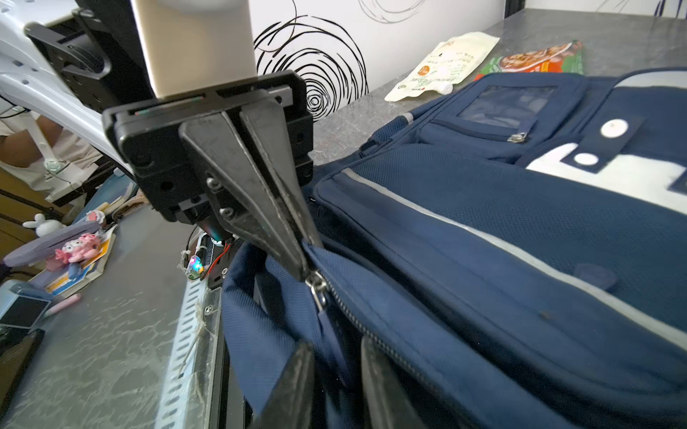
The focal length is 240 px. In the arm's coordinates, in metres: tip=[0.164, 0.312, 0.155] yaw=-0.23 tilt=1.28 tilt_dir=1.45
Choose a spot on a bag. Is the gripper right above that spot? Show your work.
Bag: at (509, 274)
Where the gripper would land: (333, 349)
Gap right in the image ≈ 0.082 m
Gap up in the image ≈ 0.034 m
Image right, in the arm's axes = (cos(yaw), sin(yaw)) = (cos(-0.23), sin(-0.23)) = (0.974, -0.228)
Image up, in the arm's axes = (-sin(yaw), cos(yaw)) = (0.228, 0.974)
Move = gap right * image right + gap up * image up = 0.082 * (0.974, -0.228) + 0.034 * (0.228, 0.974) = (0.088, 0.014) m
New position = tip + move = (0.164, 0.312) + (0.088, 0.014) = (0.252, 0.326) m
Distance to move = sqrt(0.088^2 + 0.014^2) = 0.089 m
Lined up (within 0.02 m)? 0.089 >= 0.02, so no
